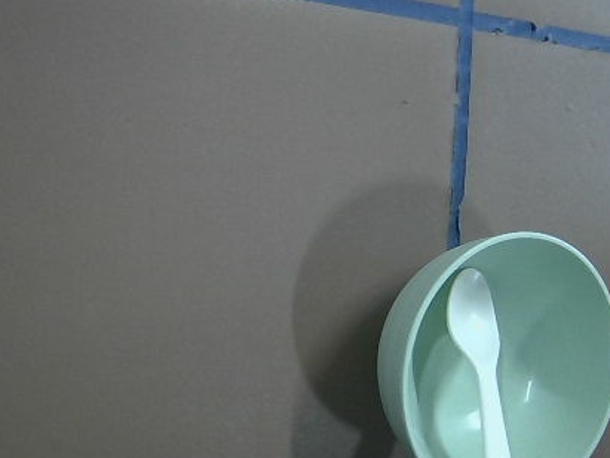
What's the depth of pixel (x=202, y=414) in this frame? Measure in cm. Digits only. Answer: 32.2
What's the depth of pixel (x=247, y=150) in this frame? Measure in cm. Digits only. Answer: 32.7
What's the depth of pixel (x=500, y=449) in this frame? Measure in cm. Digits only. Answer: 34.7
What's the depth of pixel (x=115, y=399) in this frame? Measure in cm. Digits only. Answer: 30.2
